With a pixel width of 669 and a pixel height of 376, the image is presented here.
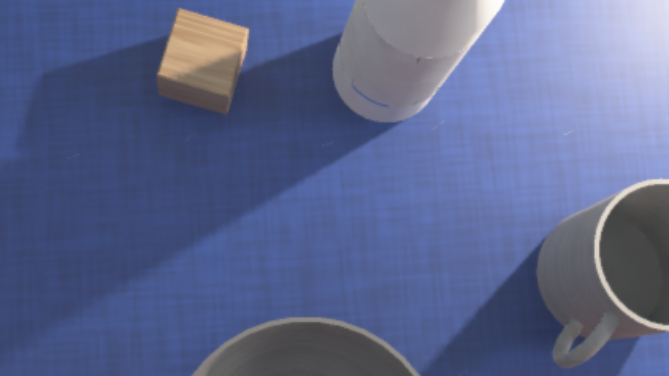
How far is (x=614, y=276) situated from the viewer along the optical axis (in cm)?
76.4

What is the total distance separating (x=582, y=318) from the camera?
713 mm

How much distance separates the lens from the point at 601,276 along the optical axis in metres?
0.649

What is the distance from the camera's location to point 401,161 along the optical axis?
2.513 feet

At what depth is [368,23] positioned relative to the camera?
628mm

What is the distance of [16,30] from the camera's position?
750 mm
